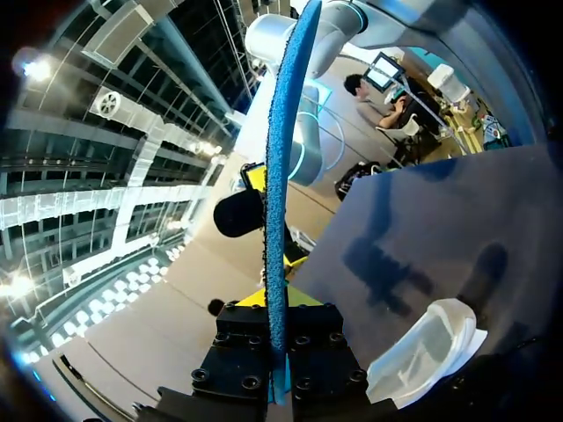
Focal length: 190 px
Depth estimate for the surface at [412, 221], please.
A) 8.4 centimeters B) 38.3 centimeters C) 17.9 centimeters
B) 38.3 centimeters
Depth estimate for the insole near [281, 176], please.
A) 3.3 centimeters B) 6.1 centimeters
B) 6.1 centimeters
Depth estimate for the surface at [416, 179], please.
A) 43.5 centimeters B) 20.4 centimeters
A) 43.5 centimeters
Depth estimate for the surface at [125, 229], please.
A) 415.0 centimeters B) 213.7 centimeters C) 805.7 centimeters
A) 415.0 centimeters
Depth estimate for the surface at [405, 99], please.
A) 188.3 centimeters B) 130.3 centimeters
B) 130.3 centimeters
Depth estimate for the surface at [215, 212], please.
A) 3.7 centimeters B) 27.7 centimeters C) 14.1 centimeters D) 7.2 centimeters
B) 27.7 centimeters
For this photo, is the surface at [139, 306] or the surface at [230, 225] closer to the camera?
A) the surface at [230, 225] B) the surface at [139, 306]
A) the surface at [230, 225]
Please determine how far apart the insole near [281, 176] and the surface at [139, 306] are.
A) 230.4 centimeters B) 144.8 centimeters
A) 230.4 centimeters
